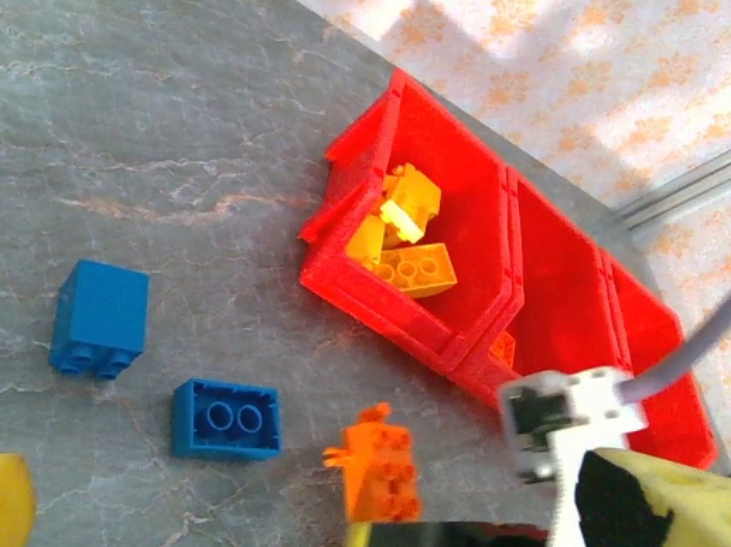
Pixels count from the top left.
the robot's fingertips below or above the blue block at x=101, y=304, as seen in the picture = below
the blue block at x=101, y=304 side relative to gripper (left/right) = left
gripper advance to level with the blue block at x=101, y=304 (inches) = 5
